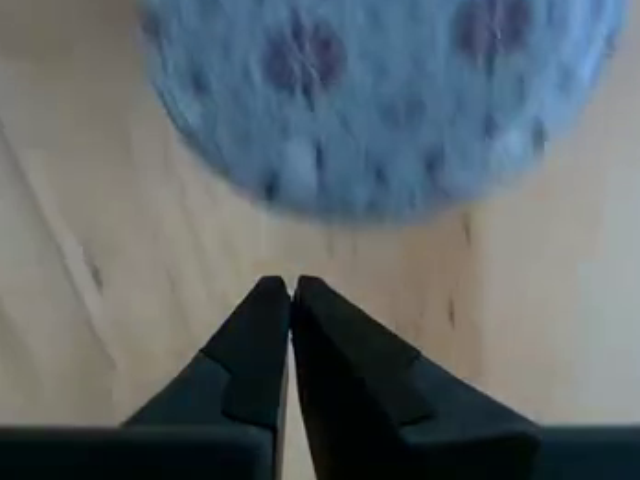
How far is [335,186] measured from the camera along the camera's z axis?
3.92 inches

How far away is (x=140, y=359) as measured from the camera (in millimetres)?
173

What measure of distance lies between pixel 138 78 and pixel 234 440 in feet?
0.340

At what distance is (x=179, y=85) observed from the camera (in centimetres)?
9.2

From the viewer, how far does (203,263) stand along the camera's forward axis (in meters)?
0.154

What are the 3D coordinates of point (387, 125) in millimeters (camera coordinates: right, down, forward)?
(10, -18, 96)

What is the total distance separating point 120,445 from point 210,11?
7.2cm

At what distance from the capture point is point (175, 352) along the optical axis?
0.173m

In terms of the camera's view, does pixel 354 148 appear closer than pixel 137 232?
Yes

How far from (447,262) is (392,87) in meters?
0.078

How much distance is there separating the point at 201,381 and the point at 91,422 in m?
0.143

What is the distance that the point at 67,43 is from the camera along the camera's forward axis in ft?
0.380

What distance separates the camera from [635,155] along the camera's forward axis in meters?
0.147

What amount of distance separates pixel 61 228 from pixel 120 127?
0.110ft

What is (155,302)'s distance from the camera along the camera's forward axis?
0.527 feet

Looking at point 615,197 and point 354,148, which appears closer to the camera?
point 354,148

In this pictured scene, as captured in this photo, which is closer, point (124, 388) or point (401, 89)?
point (401, 89)

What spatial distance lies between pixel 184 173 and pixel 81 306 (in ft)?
0.171

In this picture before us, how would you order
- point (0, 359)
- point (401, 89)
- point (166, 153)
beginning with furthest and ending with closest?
point (0, 359), point (166, 153), point (401, 89)

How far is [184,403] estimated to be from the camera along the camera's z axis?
0.204 feet

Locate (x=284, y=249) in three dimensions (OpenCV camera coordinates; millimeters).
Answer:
(-10, 2, 154)

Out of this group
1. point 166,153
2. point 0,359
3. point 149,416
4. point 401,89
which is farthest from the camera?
point 0,359

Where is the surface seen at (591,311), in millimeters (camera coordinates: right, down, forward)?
(75, 20, 177)
